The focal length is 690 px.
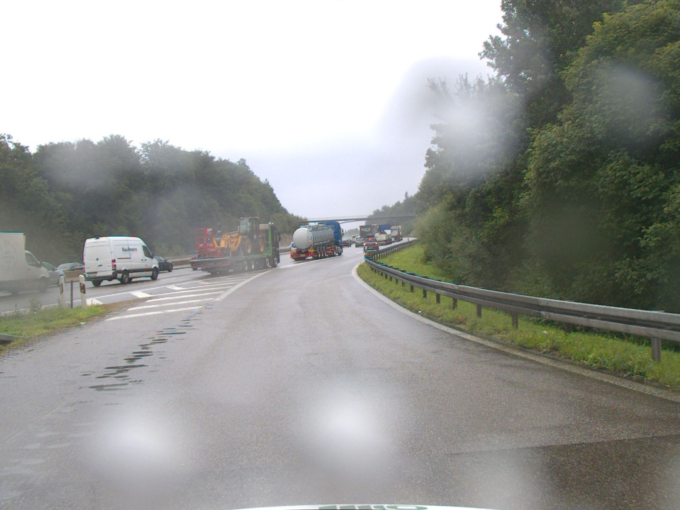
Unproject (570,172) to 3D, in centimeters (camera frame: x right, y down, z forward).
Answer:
(485, -165, 1446)

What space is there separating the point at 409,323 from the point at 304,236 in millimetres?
52013

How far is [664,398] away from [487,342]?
152 inches

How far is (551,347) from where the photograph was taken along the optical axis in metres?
10.2

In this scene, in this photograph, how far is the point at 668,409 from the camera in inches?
255

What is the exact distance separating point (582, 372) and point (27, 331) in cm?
1100

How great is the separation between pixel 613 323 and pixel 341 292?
616 inches

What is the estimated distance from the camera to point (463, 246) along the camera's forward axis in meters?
28.9

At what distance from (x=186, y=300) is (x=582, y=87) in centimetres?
1376

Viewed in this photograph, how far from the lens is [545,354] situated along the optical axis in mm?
10048

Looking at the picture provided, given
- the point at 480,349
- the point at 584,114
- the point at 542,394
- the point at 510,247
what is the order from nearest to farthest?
the point at 542,394, the point at 480,349, the point at 584,114, the point at 510,247

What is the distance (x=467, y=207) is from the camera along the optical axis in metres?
29.5

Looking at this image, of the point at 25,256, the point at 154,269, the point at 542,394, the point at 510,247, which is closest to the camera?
the point at 542,394

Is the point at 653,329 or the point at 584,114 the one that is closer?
the point at 653,329

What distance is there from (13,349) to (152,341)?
91.1 inches

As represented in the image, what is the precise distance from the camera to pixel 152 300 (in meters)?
22.7

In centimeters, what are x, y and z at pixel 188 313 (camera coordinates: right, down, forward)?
(-393, 146, 1781)

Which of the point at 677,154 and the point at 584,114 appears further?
the point at 584,114

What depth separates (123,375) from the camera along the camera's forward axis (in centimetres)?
891

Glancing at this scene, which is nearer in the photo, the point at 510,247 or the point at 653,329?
the point at 653,329

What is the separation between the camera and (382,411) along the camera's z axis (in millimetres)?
6644

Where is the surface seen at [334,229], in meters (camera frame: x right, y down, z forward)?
(-0.64, -2.64, 75.45)

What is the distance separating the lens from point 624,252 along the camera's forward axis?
1428 cm
